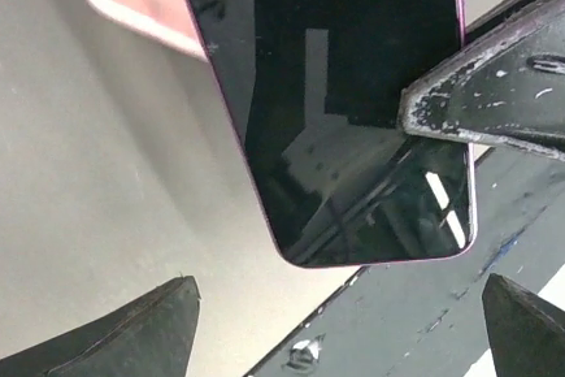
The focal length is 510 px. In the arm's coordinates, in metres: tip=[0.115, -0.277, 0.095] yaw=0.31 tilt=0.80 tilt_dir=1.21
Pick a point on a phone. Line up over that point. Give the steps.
Phone: at (324, 12)
Going straight down, the gripper lands at: (291, 260)
Error right in the image: about -0.004 m
Error up in the image: about 0.076 m
Image right, in the arm's axes = (cos(yaw), sin(yaw)) = (cos(0.31), sin(0.31)) = (0.952, 0.305)
Image up, in the arm's axes = (-sin(yaw), cos(yaw)) = (-0.305, 0.952)
Move = error right * image right + error up * image up = -0.004 * (0.952, 0.305) + 0.076 * (-0.305, 0.952) = (-0.027, 0.071) m
New position = tip + move = (0.115, -0.277) + (-0.027, 0.071) = (0.088, -0.206) m
Length of the move = sqrt((-0.027)^2 + 0.071^2) = 0.076 m
Already lined up (within 0.02 m)? 0.076 >= 0.02, so no
